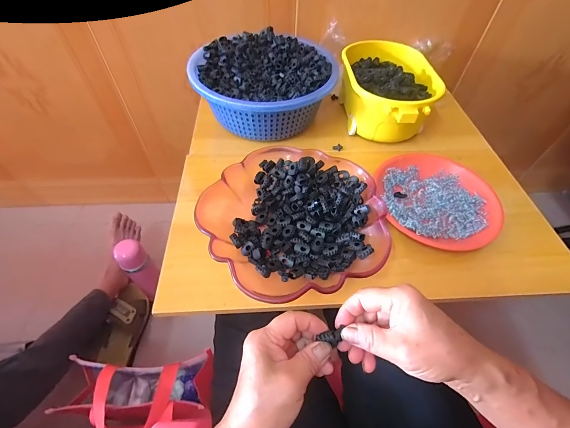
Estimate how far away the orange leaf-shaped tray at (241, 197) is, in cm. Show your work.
Endpoints: (195, 224), (386, 224)
Physical size ≈ 27.4 cm
Size in the image = 386 - 195 = 191 px
Focal length ≈ 290 px
Distance from the camera = focal length × physical size / size in the image = 290 × 27.4 / 191 = 41.6 cm
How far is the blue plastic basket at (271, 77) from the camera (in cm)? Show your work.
Endpoints: (186, 75), (339, 75)
Physical size ≈ 30.1 cm
Size in the image = 339 - 186 = 153 px
Distance from the camera = focal length × physical size / size in the image = 290 × 30.1 / 153 = 57.1 cm
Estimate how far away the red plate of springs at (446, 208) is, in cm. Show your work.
Endpoints: (375, 171), (500, 233)
Physical size ≈ 23.0 cm
Size in the image = √((500 - 375)² + (233 - 171)²) = 140 px
Distance from the camera = focal length × physical size / size in the image = 290 × 23.0 / 140 = 47.6 cm
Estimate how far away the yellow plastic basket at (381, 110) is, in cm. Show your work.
Endpoints: (342, 89), (446, 89)
Physical size ≈ 20.9 cm
Size in the image = 446 - 342 = 104 px
Distance from the camera = focal length × physical size / size in the image = 290 × 20.9 / 104 = 58.3 cm
